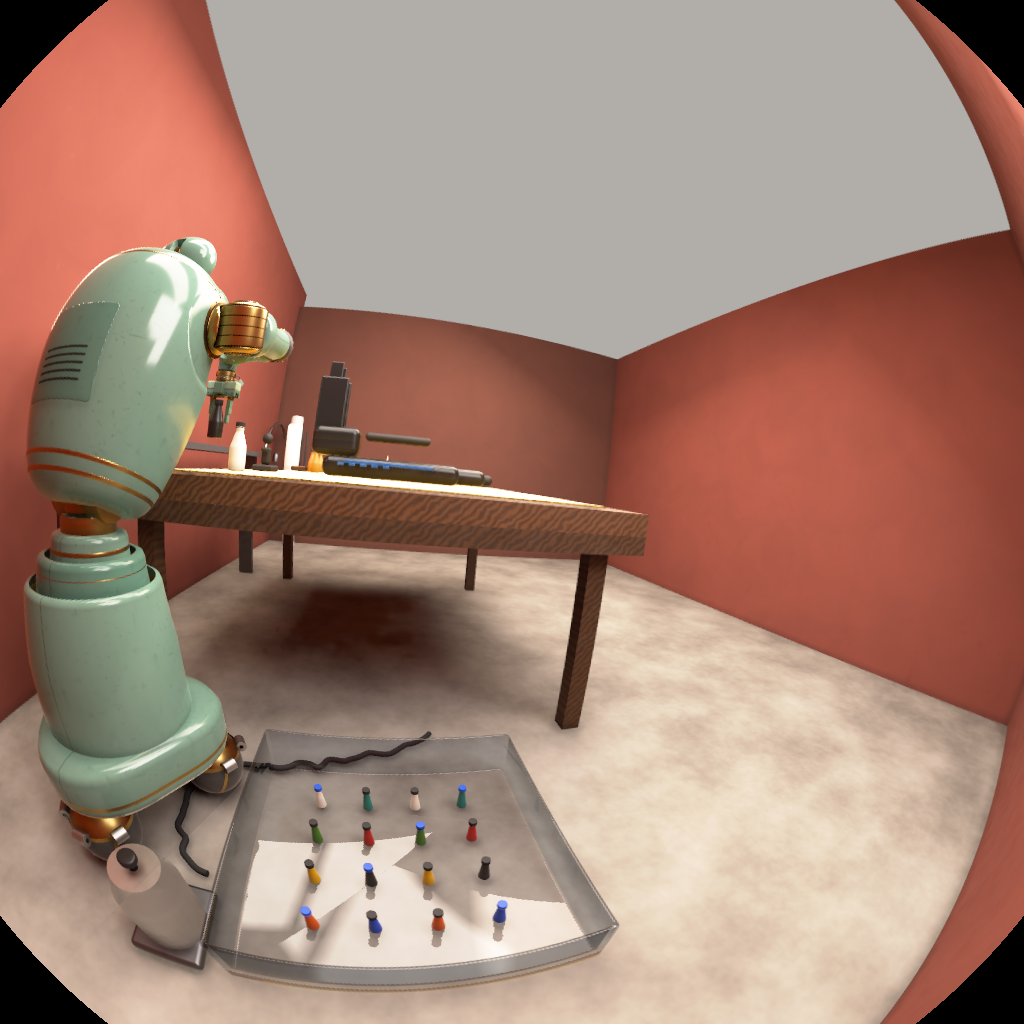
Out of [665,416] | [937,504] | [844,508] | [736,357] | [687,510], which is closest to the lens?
[937,504]

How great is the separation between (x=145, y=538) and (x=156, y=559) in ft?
0.212

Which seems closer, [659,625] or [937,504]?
[937,504]

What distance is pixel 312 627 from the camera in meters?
1.661

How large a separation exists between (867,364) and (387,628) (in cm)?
306.1

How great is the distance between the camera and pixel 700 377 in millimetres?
2983

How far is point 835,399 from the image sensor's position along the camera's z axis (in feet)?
5.768

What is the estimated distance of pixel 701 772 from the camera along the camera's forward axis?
34.79 inches

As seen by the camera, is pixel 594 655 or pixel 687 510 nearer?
pixel 594 655

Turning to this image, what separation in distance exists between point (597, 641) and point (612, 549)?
1.084 meters

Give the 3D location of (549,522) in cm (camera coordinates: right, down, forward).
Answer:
(9.5, 2.7, 99.2)

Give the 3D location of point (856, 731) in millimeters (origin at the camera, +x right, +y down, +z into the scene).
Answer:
(1323, 843, 923)

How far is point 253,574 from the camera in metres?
2.261

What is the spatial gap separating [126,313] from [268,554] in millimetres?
2970

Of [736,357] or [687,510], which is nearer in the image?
[736,357]

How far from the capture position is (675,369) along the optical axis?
3307mm

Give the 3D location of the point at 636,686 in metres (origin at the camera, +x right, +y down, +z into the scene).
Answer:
(0.515, 0.721, 1.460)

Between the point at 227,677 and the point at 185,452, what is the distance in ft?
4.411

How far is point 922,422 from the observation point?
3.932 ft

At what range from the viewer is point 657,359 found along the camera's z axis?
357.4 cm

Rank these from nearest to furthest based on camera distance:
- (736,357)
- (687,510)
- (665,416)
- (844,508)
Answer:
(844,508), (736,357), (687,510), (665,416)

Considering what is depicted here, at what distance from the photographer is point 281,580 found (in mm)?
2262

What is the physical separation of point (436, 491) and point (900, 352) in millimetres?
2494
